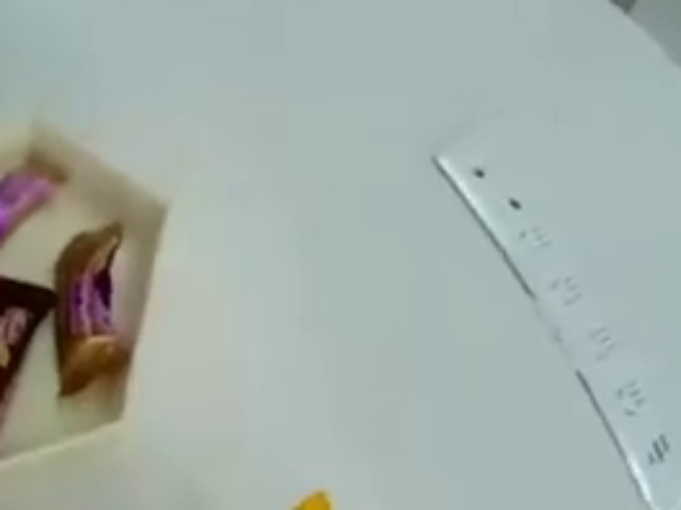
I'm trying to figure out how much farther back the point at (522,320) is than the point at (81,271). Any idea, in centimeters?
9.4 centimetres
Compute the depth of the point at (641,349) in camera coordinates. Use centimeters.
34.8 centimetres
Tell me how far it is between the point at (81,271) and the point at (522,320). Use centimeters.
25.7 centimetres
How much distance lies between the point at (328,302) and the point at (491,220), point to point, in centimeters?
14.3 centimetres
Find the distance between the point at (32,477) and the point at (641,349). Use centimeters.
38.7 centimetres
